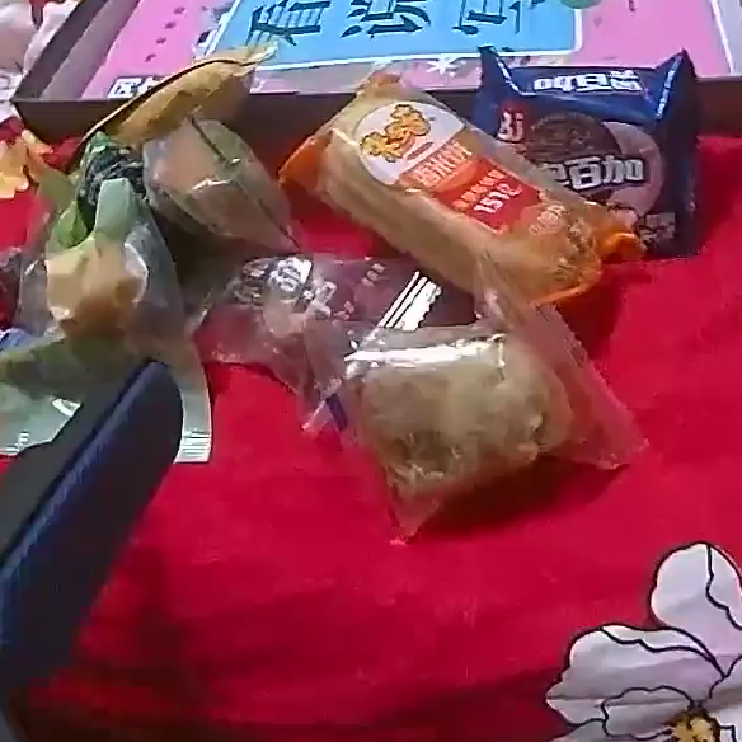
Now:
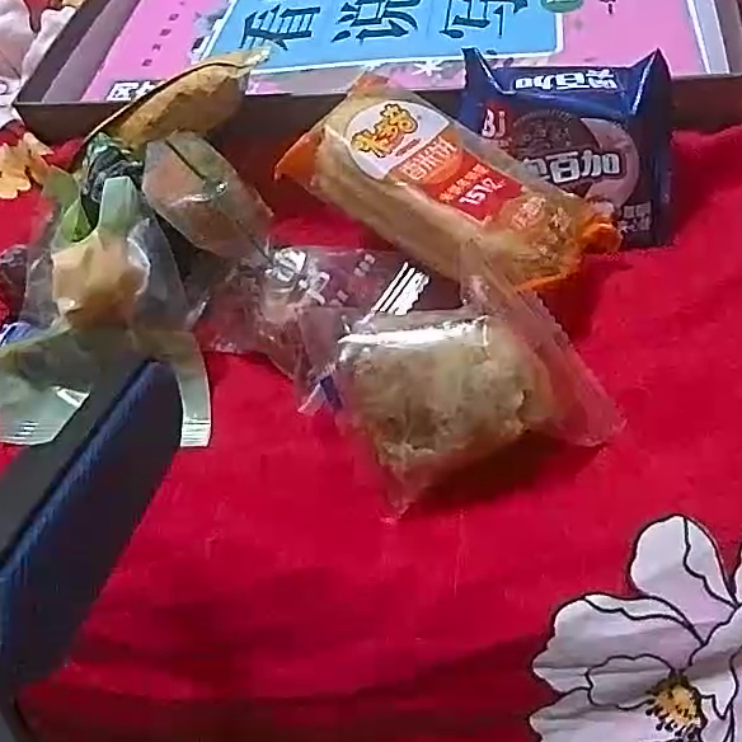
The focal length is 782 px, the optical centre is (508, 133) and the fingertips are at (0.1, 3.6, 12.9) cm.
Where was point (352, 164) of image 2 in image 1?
[361, 168]
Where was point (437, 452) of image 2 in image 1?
[449, 476]
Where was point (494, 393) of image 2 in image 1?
[509, 415]
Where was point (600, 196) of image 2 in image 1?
[622, 204]
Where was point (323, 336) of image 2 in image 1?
[328, 350]
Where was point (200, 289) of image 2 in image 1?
[200, 296]
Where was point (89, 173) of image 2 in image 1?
[86, 174]
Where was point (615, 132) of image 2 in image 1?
[639, 136]
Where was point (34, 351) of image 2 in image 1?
[29, 360]
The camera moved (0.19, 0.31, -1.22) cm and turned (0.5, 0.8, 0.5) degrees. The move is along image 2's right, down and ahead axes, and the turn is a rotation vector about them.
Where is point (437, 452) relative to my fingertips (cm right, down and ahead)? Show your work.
Match in image 1: (449, 476)
Lens distortion: too large to triangulate
Depth by eye ≈ 18.9 cm
Right of the camera ≈ -1.8 cm
Down from the camera ≈ 8.2 cm
From the fingertips = (right, down, depth) − fingertips = (-1.8, 8.2, 18.9) − (0.1, 3.6, 12.9) = (-1.9, 4.6, 6.0) cm
Is that point where the fingertips would close? no
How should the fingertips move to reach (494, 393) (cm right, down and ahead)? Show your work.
Match in image 1: (509, 415)
Lens distortion: too large to triangulate
Depth by eye ≈ 18.8 cm
Right of the camera ≈ -0.4 cm
Down from the camera ≈ 6.5 cm
From the fingertips = (right, down, depth) − fingertips = (-0.4, 6.5, 18.8) − (0.1, 3.6, 12.9) = (-0.5, 2.9, 5.9) cm
Is that point where the fingertips would close? no
